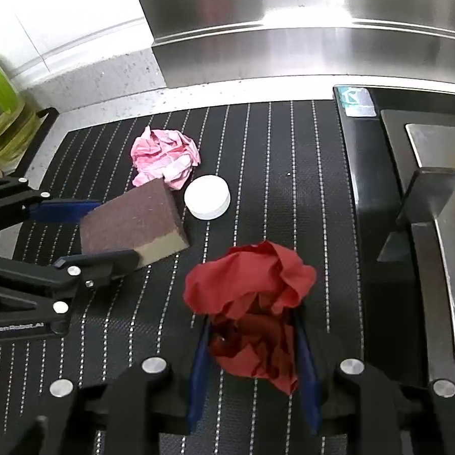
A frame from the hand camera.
- Which is narrower in reality: the white cap @ (x=209, y=192) or the brown sponge block @ (x=141, y=220)?
- The white cap.
- For the red paper @ (x=254, y=322) to end up at the brown sponge block @ (x=141, y=220), does it shift right or left?
- Left.
- does moving the red paper @ (x=254, y=322) to the brown sponge block @ (x=141, y=220) mean bringing it closer to the camera or farther from the camera?
- Farther.
